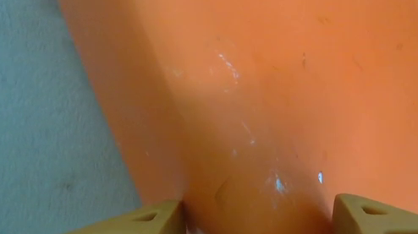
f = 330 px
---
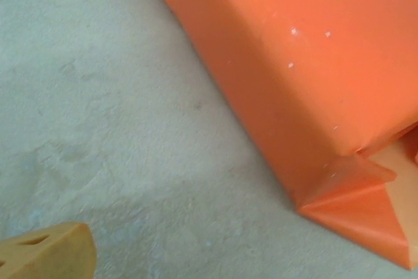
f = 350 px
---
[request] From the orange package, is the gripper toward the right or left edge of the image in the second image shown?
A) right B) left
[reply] B
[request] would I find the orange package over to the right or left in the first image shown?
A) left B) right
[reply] B
